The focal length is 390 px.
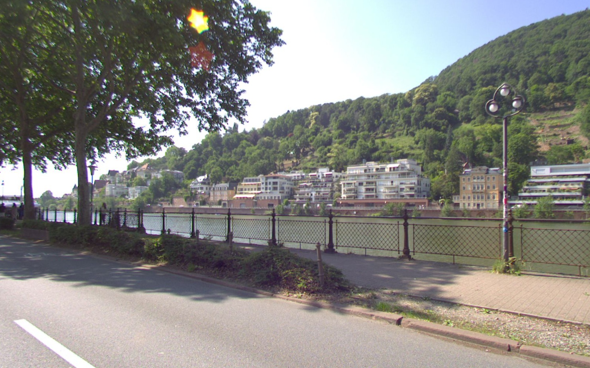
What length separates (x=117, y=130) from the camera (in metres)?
28.6

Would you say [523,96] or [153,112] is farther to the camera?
[153,112]

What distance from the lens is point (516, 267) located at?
26.7 feet

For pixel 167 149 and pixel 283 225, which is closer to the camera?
pixel 283 225

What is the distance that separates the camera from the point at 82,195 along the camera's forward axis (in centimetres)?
1988

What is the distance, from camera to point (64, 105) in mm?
24215

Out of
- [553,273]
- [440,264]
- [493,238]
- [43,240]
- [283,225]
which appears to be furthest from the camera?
[43,240]

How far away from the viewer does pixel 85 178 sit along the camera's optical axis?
20053 millimetres

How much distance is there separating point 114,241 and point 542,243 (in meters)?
11.7

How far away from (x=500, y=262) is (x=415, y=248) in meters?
2.16

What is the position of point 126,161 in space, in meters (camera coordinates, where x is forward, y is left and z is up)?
(33.19, 14.19, 1.79)

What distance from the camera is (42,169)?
51513 mm

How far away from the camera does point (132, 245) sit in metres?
11.6

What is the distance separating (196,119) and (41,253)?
1289 cm

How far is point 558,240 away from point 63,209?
115 feet

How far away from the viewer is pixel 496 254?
8616 millimetres

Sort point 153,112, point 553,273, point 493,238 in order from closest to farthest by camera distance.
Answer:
point 553,273
point 493,238
point 153,112

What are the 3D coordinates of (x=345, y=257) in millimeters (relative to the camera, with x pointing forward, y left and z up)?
(10847, -1419, -2004)

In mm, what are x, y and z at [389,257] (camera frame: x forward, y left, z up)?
(10556, -2582, -1965)

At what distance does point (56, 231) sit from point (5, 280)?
31.2 ft

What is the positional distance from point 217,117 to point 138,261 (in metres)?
13.9

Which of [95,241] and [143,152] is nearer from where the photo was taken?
[95,241]

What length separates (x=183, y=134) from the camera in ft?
81.9
